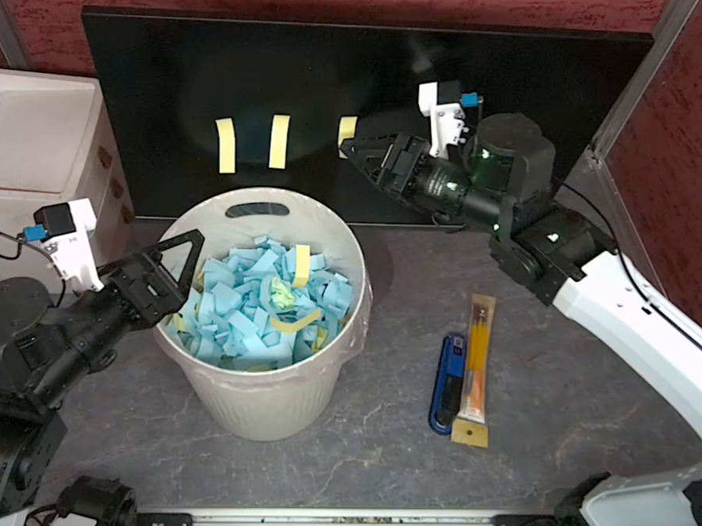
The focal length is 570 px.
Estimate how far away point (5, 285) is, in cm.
45.3
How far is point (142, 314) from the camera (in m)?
0.526
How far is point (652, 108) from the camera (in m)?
1.107
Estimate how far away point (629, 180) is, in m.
1.190
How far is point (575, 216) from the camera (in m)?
0.541
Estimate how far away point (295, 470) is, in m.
0.816
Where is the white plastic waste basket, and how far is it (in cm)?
(269, 323), 71.3 cm
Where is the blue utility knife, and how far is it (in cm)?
(446, 395), 86.1 cm
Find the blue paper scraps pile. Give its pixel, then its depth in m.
(270, 304), 0.738 m
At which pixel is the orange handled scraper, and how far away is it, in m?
(471, 429), 0.845 m
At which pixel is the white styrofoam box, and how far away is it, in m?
(25, 144), 0.891 m
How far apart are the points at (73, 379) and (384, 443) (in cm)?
50.9
